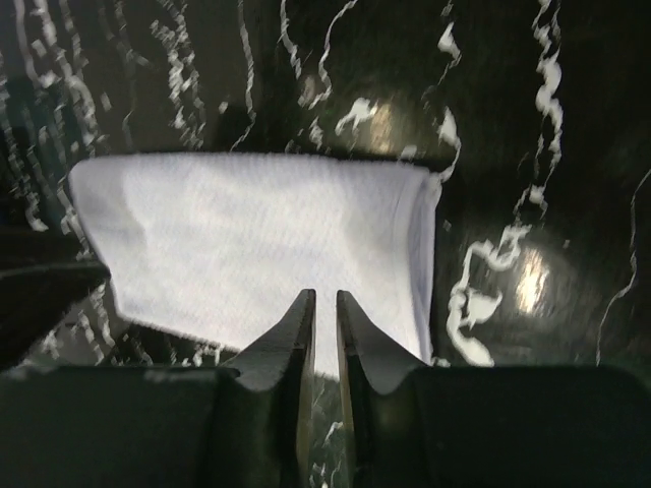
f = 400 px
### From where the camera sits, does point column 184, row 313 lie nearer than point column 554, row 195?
No.

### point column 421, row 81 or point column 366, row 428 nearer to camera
Point column 366, row 428.

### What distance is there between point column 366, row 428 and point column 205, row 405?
28 millimetres.

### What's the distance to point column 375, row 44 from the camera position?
170 millimetres.

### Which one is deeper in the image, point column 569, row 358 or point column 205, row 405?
Point column 569, row 358.

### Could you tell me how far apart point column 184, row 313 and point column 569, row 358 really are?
231 millimetres.

